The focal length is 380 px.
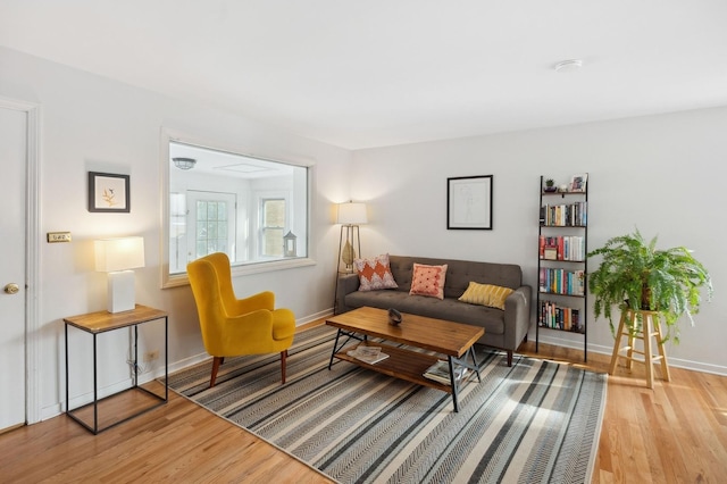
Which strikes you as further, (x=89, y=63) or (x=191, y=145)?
(x=191, y=145)

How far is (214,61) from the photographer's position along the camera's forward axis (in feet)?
8.14

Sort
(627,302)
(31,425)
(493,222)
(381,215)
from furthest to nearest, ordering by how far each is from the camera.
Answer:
(381,215) → (493,222) → (627,302) → (31,425)

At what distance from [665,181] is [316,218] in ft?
12.1

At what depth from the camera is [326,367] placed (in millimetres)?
3371

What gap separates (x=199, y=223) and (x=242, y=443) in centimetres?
250

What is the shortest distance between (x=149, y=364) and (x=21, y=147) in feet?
5.90

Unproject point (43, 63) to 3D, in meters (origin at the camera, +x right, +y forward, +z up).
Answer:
(-2.09, 2.47, 1.17)

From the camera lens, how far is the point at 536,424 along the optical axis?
249cm

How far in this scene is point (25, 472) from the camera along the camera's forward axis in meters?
2.00

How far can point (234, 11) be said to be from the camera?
1.89 meters

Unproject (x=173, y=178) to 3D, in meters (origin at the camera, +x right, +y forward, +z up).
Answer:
(-1.78, 3.53, 0.59)

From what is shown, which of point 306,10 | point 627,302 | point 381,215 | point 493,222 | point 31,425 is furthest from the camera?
point 381,215

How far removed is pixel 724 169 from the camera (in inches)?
129

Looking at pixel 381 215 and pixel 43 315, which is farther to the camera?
pixel 381 215

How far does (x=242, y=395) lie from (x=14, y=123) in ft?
7.68

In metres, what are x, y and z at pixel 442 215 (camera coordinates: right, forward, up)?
(1.00, 4.75, 0.34)

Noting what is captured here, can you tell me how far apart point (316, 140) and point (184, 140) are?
1.82 meters

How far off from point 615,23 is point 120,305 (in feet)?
11.6

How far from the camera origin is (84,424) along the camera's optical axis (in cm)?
245

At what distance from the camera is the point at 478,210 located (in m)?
4.49

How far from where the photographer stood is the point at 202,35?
6.99 feet

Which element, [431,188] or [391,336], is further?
[431,188]
